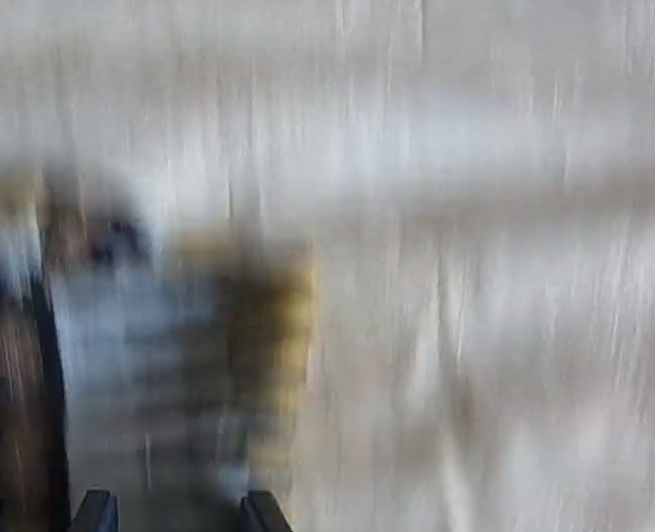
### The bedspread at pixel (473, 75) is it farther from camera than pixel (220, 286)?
yes

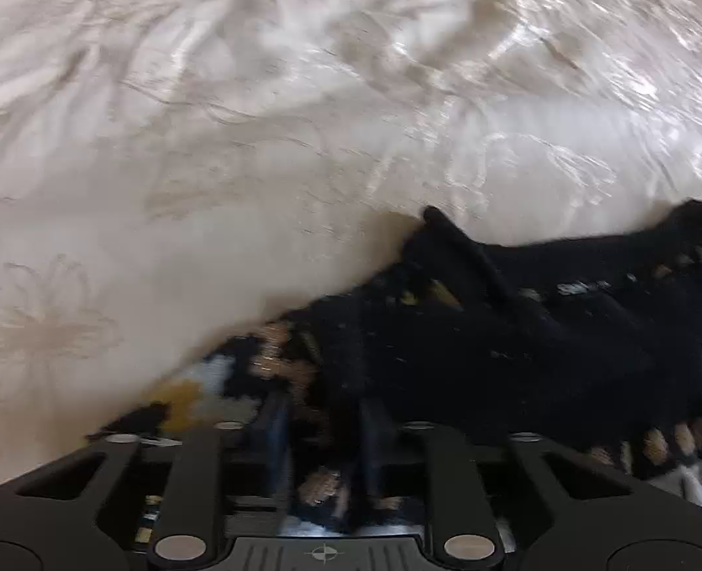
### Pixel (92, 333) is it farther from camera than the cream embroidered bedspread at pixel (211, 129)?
no

